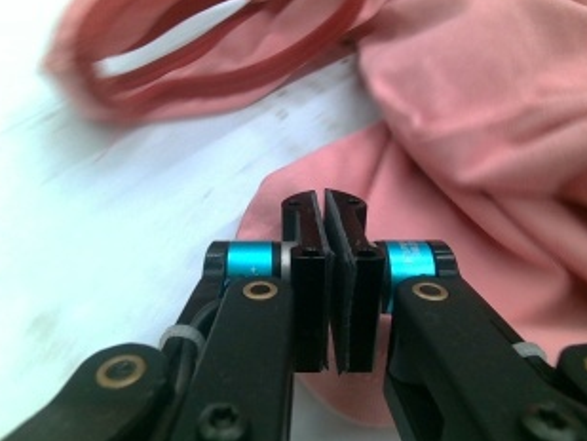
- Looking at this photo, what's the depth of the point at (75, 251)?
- 139 millimetres
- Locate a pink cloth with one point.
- (525, 116)
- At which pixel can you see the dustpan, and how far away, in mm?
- Not in frame
